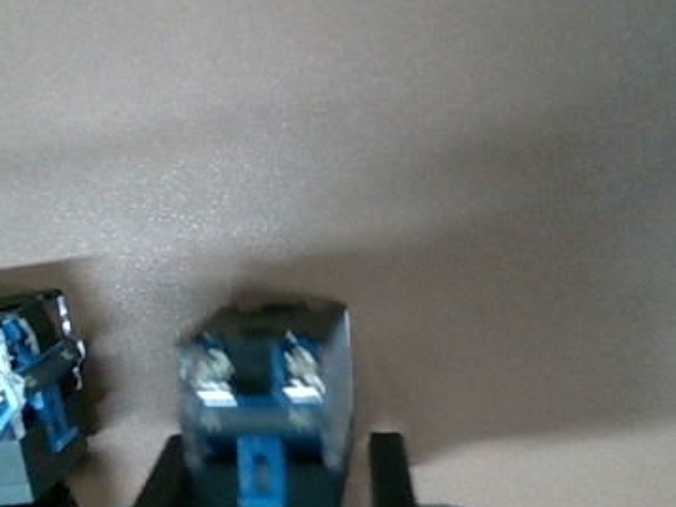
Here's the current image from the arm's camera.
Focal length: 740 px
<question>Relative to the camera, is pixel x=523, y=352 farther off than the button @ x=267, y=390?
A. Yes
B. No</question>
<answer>A</answer>
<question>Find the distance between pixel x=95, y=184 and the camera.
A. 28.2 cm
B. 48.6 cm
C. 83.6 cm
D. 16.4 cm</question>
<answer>D</answer>
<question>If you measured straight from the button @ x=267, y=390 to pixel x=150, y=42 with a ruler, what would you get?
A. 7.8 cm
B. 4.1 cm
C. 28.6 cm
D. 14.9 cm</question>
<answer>A</answer>
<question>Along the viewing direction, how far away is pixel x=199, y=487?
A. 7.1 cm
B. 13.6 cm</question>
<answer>B</answer>
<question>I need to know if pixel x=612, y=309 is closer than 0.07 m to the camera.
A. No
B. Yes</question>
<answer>A</answer>
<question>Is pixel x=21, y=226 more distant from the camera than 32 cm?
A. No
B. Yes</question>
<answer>A</answer>
